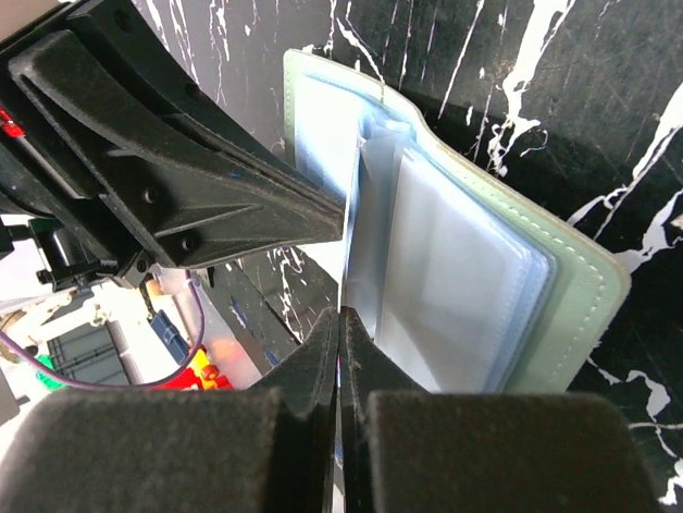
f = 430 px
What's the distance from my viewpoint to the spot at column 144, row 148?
approximately 5.8 in
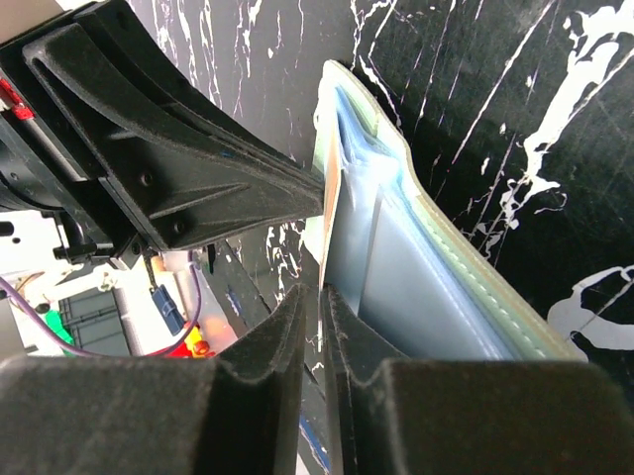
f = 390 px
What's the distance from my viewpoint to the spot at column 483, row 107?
approximately 4.3 in
